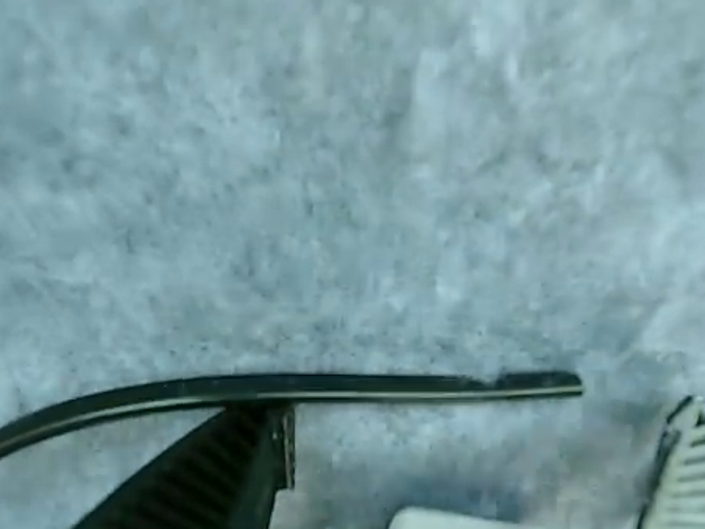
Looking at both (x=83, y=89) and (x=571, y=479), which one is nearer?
(x=83, y=89)

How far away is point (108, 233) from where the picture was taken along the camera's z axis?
108mm

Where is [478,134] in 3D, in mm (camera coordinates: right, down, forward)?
(18, -18, 102)

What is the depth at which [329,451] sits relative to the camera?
0.412 feet

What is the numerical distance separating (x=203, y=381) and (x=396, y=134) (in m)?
0.052

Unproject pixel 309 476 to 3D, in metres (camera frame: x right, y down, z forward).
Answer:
(-0.008, 0.039, 0.128)

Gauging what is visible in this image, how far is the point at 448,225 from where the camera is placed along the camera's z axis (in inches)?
4.24

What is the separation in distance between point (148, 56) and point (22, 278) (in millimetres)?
42

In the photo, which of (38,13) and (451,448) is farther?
(451,448)

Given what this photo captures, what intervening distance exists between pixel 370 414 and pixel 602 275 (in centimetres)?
4.5

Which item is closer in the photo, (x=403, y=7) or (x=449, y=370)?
(x=403, y=7)

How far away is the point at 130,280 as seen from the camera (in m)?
0.111

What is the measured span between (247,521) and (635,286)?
6.9cm

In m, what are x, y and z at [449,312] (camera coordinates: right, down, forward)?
(0.016, 0.008, 0.114)

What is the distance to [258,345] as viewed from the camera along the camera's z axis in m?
0.116

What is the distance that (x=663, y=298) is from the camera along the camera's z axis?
113 mm

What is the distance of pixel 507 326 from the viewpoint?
0.377ft

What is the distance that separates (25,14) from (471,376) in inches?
3.38

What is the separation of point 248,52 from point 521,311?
0.058 metres

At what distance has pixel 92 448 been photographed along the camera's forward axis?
125mm

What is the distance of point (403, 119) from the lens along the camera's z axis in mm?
101
